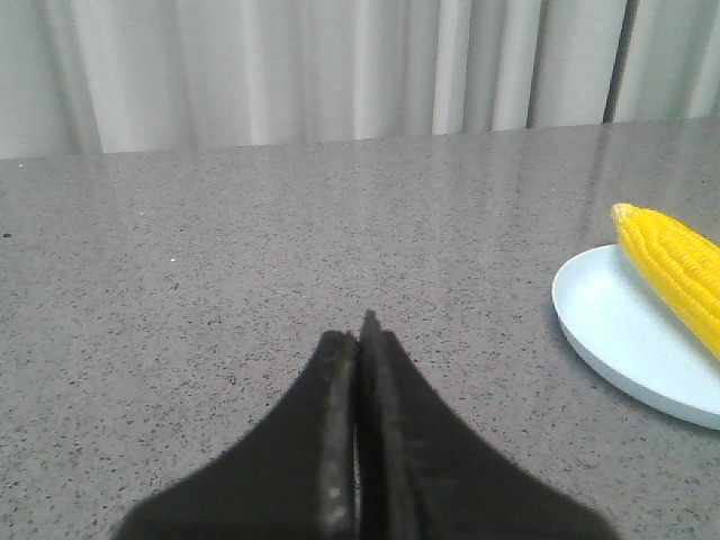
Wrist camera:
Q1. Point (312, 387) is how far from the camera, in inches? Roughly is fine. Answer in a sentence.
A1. In this image, the depth of point (312, 387) is roughly 4 inches.

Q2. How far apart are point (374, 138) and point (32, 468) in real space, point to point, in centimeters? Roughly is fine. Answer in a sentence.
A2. The actual distance between point (374, 138) and point (32, 468) is close to 55 centimeters.

